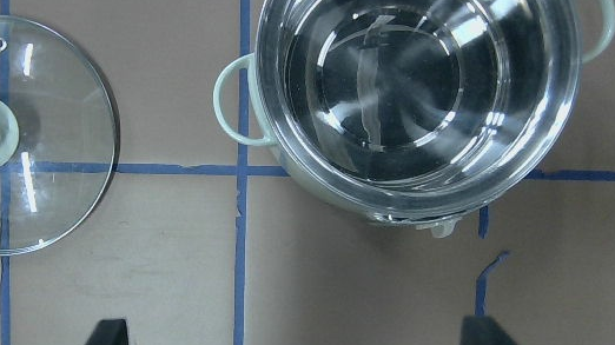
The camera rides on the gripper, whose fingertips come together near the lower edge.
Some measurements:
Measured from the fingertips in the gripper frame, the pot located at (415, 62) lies five inches to the right, four inches up and fourteen inches forward.
